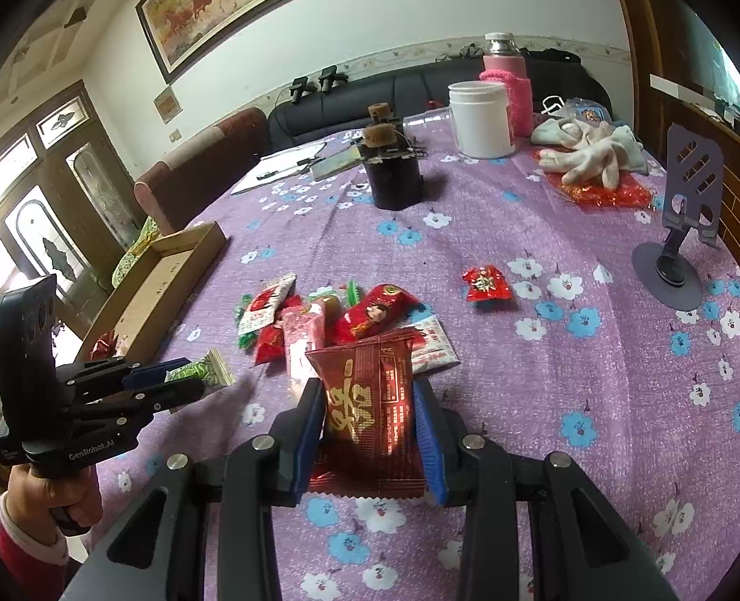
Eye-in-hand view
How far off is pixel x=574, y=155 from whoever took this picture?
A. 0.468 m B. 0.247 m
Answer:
B
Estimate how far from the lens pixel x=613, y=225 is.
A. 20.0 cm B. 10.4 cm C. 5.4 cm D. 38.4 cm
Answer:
A
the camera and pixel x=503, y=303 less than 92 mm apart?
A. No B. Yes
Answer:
A
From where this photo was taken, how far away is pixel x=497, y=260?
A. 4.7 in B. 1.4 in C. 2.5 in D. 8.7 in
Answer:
D
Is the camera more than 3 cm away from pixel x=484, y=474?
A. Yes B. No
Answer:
A
